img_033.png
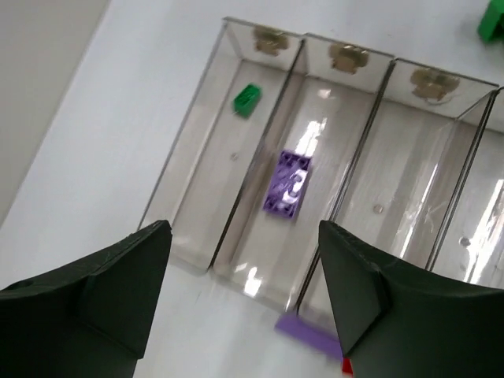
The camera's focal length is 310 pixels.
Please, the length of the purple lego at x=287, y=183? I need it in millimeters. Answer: 63 mm
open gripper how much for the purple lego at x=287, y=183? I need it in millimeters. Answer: 33 mm
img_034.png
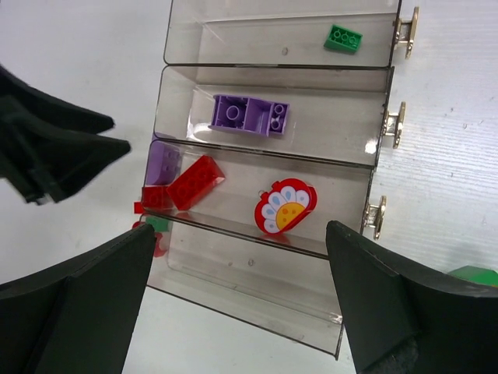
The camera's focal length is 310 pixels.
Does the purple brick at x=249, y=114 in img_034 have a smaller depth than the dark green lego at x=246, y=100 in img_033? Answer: Yes
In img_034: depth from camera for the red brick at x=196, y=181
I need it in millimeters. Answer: 350 mm
